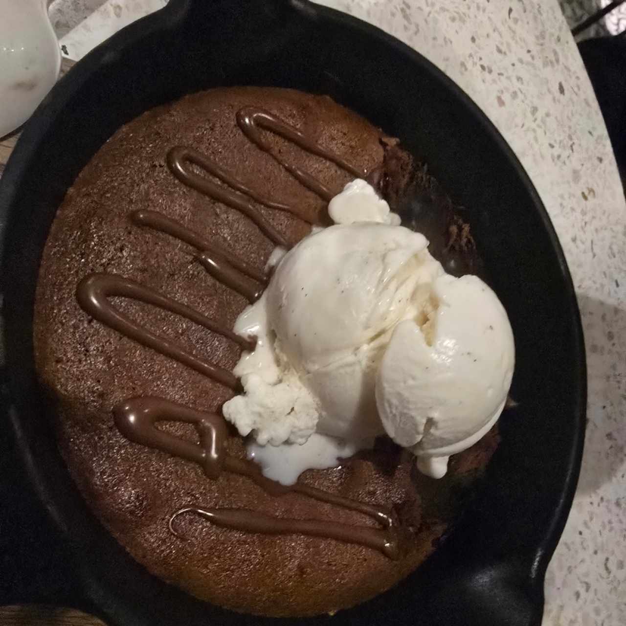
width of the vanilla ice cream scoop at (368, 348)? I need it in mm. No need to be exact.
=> My estimate is 80 millimetres.
